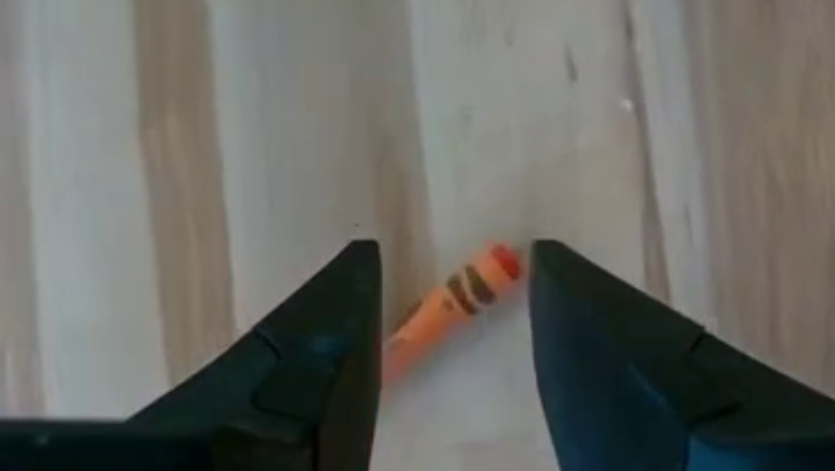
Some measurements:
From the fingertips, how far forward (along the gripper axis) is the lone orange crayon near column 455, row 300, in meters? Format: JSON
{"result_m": 0.030}
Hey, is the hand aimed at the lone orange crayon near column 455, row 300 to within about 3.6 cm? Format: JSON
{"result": true}
